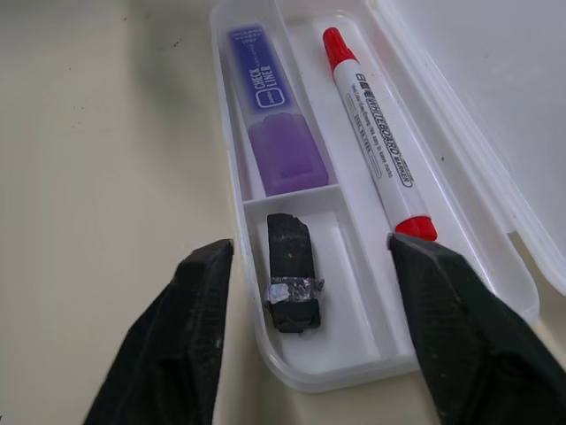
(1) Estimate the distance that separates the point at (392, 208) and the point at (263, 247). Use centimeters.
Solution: The direct distance between the point at (392, 208) and the point at (263, 247) works out to 5.2 cm.
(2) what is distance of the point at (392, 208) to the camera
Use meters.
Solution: In this image, the depth of the point at (392, 208) is roughly 0.134 m.
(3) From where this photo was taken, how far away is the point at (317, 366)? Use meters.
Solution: The point at (317, 366) lies at roughly 0.112 m from the camera.
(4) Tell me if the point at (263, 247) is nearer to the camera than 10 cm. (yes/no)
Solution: no
